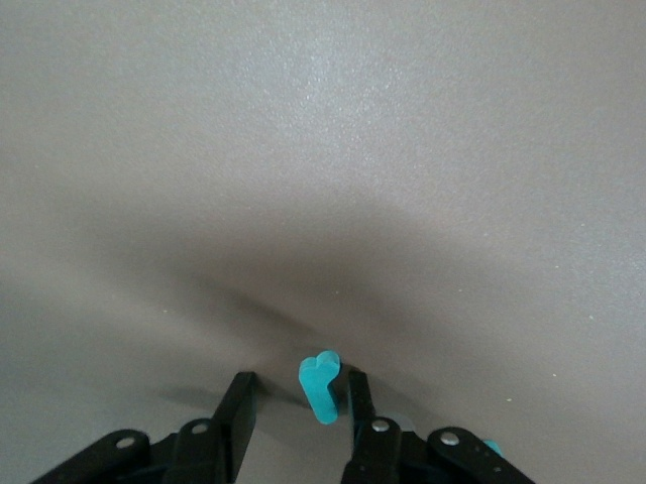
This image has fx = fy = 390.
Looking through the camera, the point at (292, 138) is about 0.14 metres away.
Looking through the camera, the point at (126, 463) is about 0.10 metres away.
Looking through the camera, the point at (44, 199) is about 0.14 metres away.
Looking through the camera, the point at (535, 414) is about 0.16 metres away.
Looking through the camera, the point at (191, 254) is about 0.14 metres away.
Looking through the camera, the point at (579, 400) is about 0.16 metres away.
